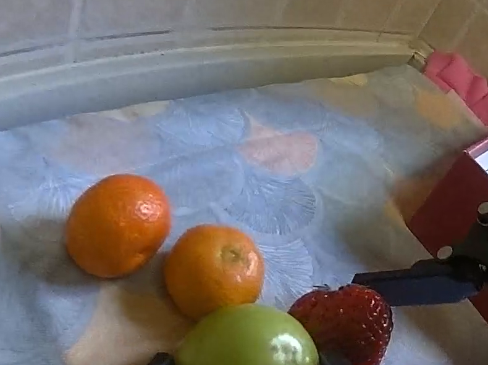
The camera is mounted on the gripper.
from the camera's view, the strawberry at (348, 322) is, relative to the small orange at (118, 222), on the right.
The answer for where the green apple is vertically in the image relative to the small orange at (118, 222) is down.
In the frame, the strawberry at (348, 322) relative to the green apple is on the right.
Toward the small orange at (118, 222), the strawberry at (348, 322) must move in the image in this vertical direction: up.
